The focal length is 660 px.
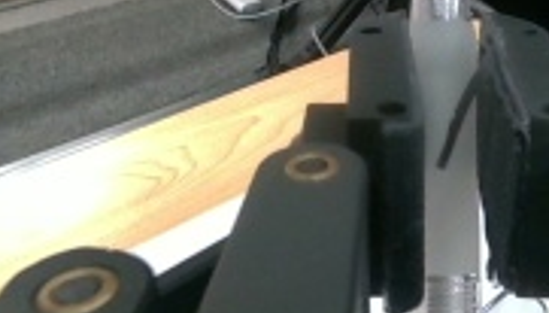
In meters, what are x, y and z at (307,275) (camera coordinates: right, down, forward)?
(0.003, 0.011, 0.063)

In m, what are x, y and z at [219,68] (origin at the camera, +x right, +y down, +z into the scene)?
(-0.118, -0.204, 1.565)

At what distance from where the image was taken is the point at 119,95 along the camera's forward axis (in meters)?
1.46

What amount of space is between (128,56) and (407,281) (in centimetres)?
153.3

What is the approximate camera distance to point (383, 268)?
86 mm

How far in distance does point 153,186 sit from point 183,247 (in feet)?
0.23

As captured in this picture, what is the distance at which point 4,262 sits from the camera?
0.37 meters

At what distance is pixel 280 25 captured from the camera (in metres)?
1.69

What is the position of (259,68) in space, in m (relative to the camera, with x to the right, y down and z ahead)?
(-0.029, -0.208, 1.579)

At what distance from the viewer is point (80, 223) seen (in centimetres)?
39.2

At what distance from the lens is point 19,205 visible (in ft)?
1.31

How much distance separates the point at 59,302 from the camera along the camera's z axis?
66mm

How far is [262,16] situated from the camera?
173.3cm

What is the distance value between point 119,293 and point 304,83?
0.44 metres

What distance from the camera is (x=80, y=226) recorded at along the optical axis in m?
0.39

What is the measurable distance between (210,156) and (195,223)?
0.08 m

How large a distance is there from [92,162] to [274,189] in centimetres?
36.7

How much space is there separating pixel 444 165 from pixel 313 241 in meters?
0.04
